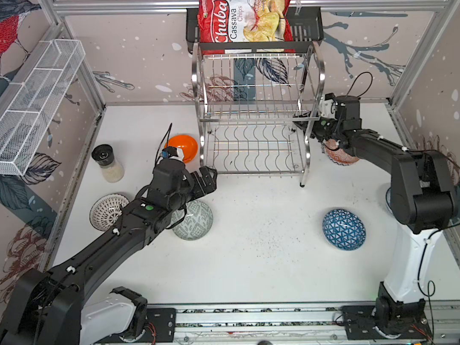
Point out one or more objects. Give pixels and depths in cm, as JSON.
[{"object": "aluminium base rail", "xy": [262, 336], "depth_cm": 73.1}, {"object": "salt grinder with black cap", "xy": [104, 154], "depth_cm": 94.8}, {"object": "red cassava chips bag", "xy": [224, 16], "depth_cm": 90.8}, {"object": "dark blue geometric bowl", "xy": [341, 228], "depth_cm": 89.7}]
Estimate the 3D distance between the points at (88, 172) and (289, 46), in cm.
77.9
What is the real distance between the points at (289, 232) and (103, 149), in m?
0.613
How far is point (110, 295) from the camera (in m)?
0.627
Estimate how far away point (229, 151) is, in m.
1.028
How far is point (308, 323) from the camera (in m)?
0.755
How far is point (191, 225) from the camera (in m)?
0.901
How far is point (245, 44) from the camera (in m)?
0.913
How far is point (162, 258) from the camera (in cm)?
85.6
